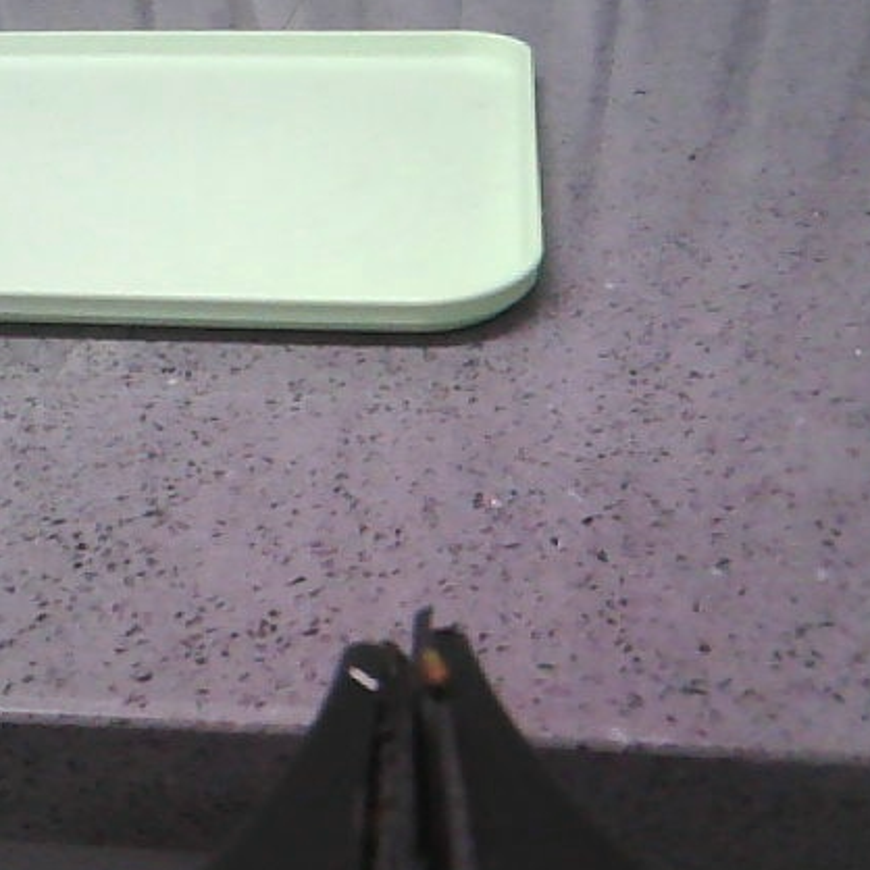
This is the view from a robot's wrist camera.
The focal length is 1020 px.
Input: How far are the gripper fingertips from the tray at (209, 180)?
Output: Approximately 0.290 m.
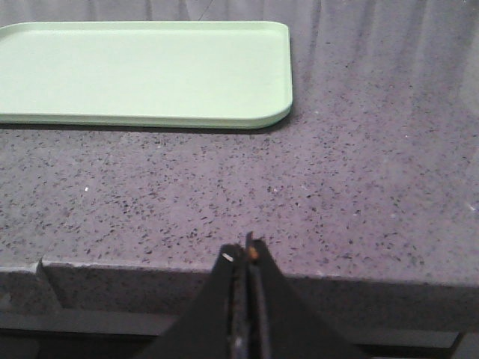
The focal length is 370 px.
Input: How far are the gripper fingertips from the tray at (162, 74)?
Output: Approximately 0.294 m.
